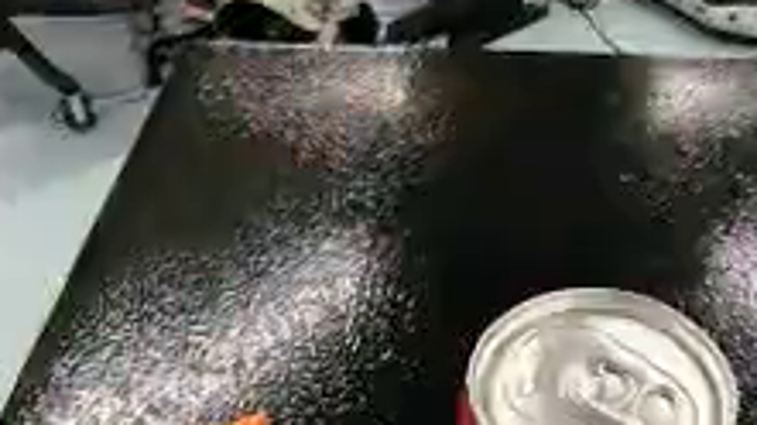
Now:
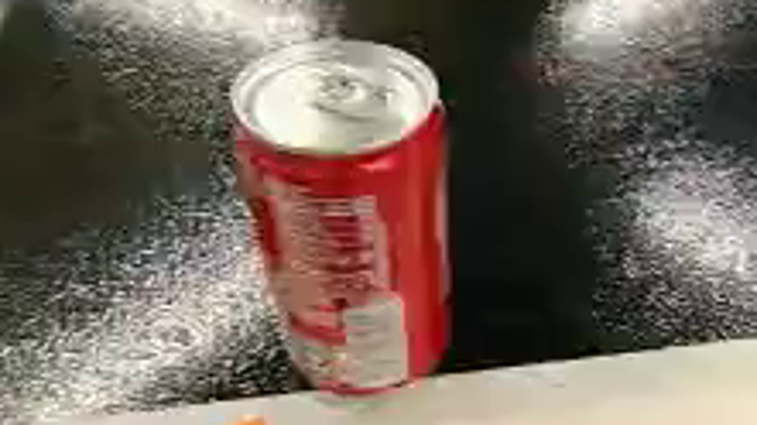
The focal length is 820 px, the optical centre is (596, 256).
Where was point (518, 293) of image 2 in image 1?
out of view
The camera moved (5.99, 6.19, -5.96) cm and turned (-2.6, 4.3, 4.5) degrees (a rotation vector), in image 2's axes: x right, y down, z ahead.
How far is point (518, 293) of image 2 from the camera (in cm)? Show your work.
In image 1: out of view, so can't triangulate
Depth ~ 31.2 cm
